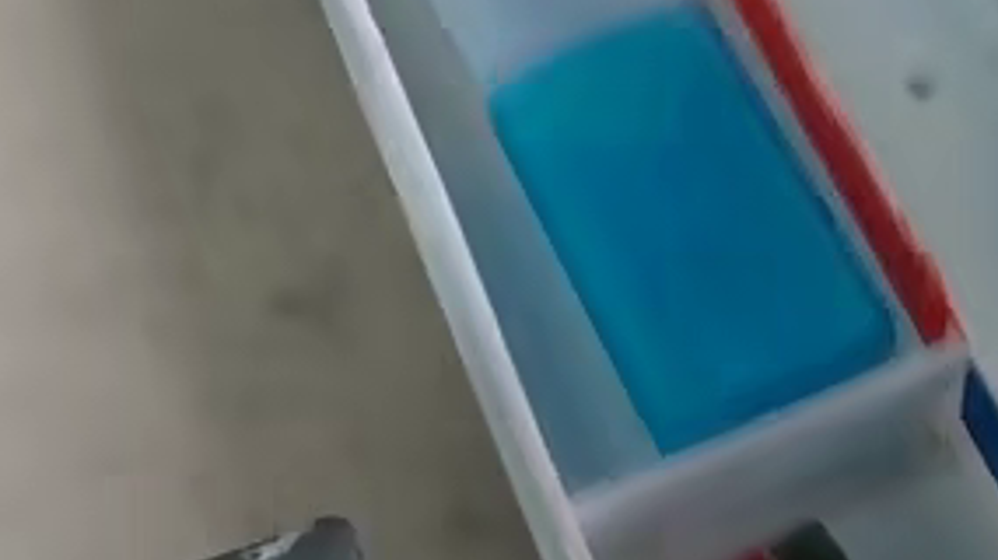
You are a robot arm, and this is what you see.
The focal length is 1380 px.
Question: Ignore everything else; how wide is the light-blue cap? Tell me briefly.
Answer: I'd estimate 2.4 centimeters.

Question: What distance separates the light-blue cap from the camera? Tell me briefly.
Answer: 12.7 centimeters.

